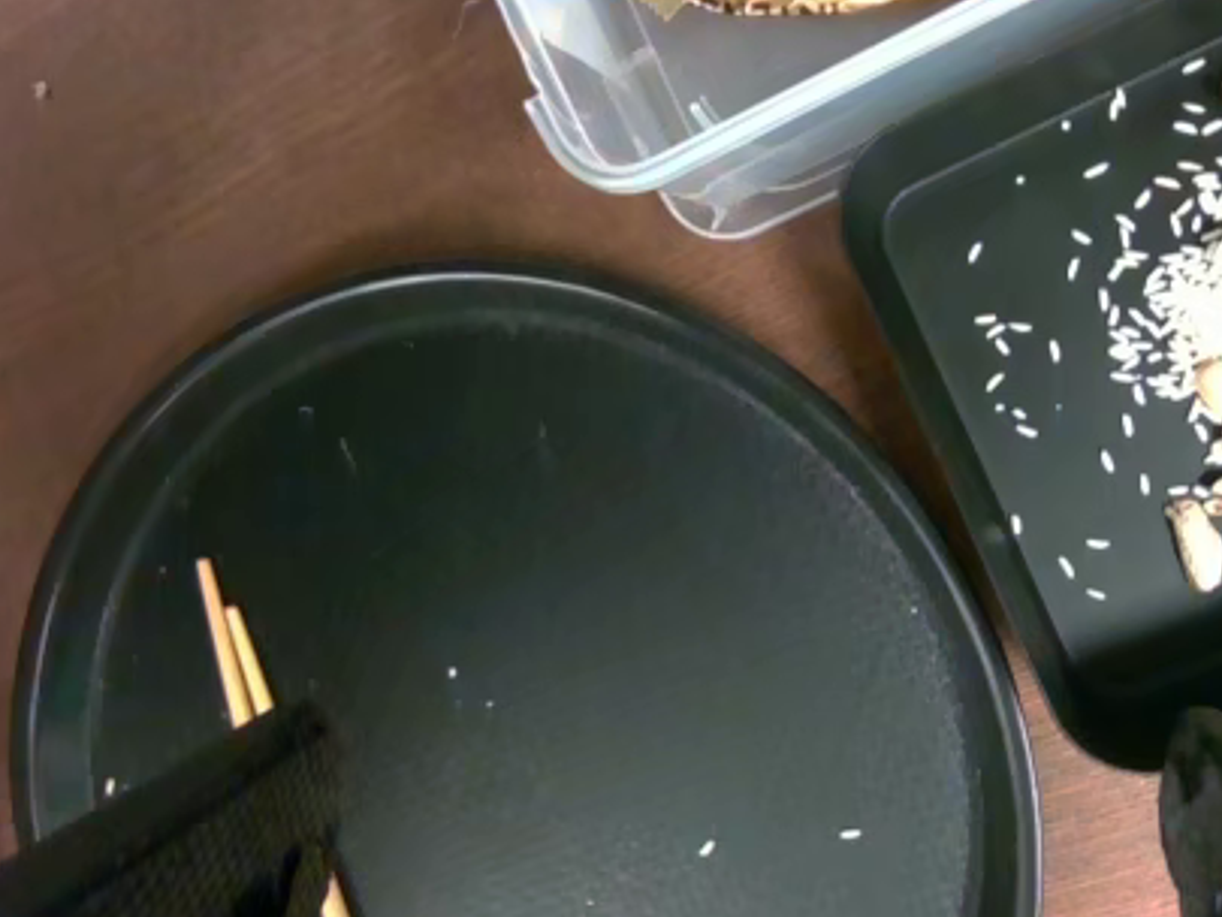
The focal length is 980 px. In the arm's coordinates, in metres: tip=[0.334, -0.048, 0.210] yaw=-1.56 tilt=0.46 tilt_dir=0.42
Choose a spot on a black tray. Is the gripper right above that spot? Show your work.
Black tray: pixel (589, 577)
Spot straight below the gripper: (882, 510)
Error right in the image ≈ -0.096 m
Error up in the image ≈ -0.026 m
Image right, in the arm's axes = (cos(yaw), sin(yaw)) = (cos(-1.56), sin(-1.56)) = (0.011, -1.000)
Image up, in the arm's axes = (-sin(yaw), cos(yaw)) = (1.000, 0.011)
Move = error right × image right + error up × image up = -0.096 × (0.011, -1.000) + (-0.026) × (1.000, 0.011) = (-0.027, 0.096) m
Goal = tip + move = (0.334, -0.048) + (-0.027, 0.096) = (0.307, 0.048) m
Distance to move = √((-0.027)² + 0.096²) = 0.100 m
Lined up (within 0.02 m)? 0.100 ≥ 0.02, so no
